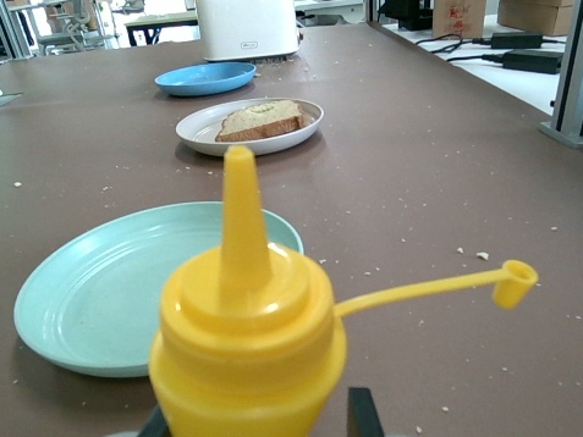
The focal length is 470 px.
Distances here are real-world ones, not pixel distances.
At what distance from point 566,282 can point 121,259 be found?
338 millimetres

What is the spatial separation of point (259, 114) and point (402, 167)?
0.242 m

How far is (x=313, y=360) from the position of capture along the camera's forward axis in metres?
0.099

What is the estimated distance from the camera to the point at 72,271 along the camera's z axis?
0.367m

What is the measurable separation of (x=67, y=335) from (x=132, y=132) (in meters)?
0.483

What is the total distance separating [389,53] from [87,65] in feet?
2.711

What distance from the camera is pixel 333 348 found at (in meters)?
0.106

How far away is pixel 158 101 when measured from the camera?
895mm

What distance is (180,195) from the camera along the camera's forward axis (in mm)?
510

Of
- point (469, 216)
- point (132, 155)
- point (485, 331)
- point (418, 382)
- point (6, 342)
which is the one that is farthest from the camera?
point (132, 155)

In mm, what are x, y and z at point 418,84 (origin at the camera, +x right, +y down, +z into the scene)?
(225, -236, 840)

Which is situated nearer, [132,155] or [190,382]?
[190,382]

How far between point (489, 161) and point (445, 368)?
318mm

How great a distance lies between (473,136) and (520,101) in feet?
0.578

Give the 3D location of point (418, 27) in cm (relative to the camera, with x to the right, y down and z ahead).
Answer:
(38.1, -57.2, 142.5)

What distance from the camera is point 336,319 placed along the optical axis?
0.110 metres

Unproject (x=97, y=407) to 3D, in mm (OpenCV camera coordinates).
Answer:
(-110, 107, 264)

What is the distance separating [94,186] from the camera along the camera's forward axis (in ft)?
1.825

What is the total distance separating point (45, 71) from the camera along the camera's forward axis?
130.9 centimetres

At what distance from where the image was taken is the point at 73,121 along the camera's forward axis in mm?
822

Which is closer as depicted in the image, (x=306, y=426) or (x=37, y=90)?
(x=306, y=426)

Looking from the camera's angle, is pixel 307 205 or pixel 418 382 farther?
pixel 307 205

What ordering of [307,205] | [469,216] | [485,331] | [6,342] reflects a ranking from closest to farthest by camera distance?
[485,331] < [6,342] < [469,216] < [307,205]
